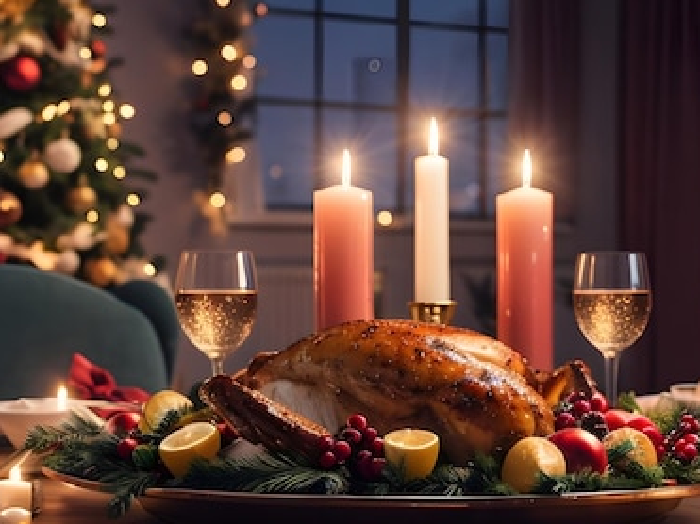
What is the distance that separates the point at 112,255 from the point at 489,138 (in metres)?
2.42

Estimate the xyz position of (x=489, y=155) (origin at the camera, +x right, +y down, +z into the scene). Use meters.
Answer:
(0.67, -0.51, 6.87)

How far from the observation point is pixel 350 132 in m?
6.66

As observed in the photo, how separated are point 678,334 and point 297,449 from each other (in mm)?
5670

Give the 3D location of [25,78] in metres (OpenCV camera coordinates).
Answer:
(-1.08, -0.61, 4.83)

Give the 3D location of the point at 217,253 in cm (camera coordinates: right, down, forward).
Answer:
(-13, -1, 141)

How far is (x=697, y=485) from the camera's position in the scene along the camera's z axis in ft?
3.21

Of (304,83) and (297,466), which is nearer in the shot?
(297,466)

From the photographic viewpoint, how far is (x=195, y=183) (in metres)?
6.12

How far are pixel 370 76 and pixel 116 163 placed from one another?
183 cm

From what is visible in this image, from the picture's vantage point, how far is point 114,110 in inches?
211

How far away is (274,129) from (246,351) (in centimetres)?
103

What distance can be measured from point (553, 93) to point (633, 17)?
1.64ft

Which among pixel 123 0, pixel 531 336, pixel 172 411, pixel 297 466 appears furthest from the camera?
pixel 123 0

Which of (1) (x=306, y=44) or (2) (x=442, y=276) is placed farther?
(1) (x=306, y=44)

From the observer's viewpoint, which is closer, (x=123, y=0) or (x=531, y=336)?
(x=531, y=336)

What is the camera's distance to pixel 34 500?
1103 mm

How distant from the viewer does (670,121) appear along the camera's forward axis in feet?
21.2

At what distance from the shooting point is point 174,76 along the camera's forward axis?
6.11 meters

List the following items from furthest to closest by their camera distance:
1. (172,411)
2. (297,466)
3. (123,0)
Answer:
(123,0) > (172,411) > (297,466)

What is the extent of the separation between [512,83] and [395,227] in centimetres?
90

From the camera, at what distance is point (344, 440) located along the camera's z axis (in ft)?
3.11

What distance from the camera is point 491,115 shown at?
688 centimetres
